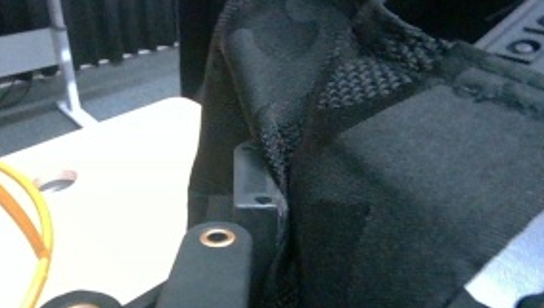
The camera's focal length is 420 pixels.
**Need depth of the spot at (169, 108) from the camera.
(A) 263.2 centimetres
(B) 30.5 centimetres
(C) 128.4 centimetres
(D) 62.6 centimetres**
D

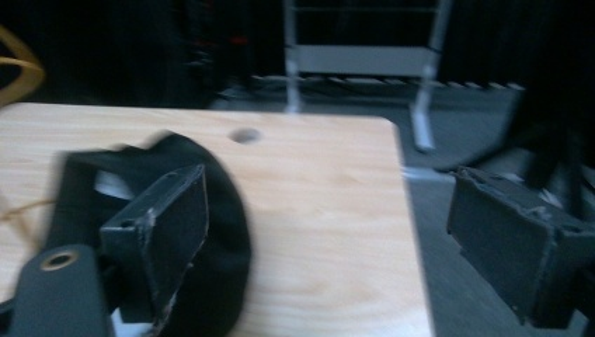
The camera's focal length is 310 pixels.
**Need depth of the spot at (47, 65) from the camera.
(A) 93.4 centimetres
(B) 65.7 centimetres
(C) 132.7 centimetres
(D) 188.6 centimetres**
C

